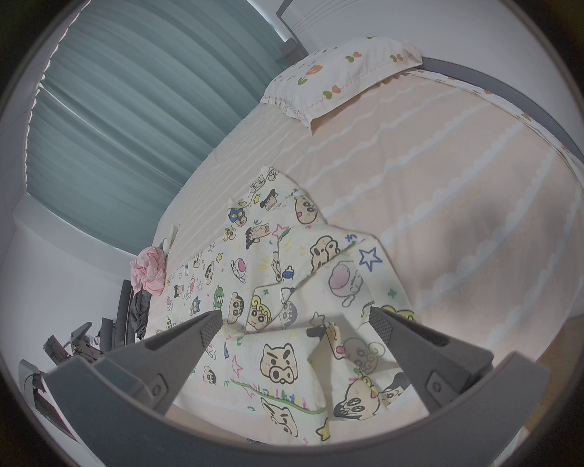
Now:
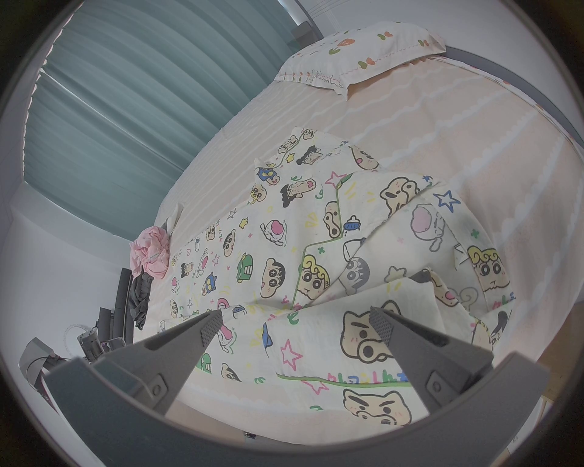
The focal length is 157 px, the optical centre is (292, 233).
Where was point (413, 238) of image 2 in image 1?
[330, 293]
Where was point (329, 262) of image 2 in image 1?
[271, 302]
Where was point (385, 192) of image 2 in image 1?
[314, 249]
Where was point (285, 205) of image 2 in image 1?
[247, 247]
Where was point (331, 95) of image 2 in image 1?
[300, 127]
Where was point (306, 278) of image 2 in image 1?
[253, 313]
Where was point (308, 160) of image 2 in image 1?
[267, 205]
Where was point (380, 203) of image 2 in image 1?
[309, 258]
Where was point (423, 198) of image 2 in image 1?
[348, 255]
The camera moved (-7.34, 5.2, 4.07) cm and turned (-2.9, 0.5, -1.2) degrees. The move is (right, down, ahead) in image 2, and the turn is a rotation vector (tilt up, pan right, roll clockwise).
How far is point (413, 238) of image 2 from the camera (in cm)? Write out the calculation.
Match in image 1: (330, 293)
Lens distortion: too large to triangulate
Depth ≈ 12.4 cm
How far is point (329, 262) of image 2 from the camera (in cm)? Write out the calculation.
Match in image 1: (271, 302)
Lens distortion: small
With the camera's turn undone = (271, 302) rotated by (2.9, -0.5, 1.2) degrees = (269, 292)
Shift in x = 269 - 329 = -60 px
Pixels from centre = 269 - 292 = -23 px
Depth = (focal length × move right - pixels from centre × move ahead) / shift = (157 × (-7.34) - (-23) × 4.07) / (-60) = (-1152.38 - (-93.61)) / (-60) = -1058.77 / (-60) = 17.6 cm
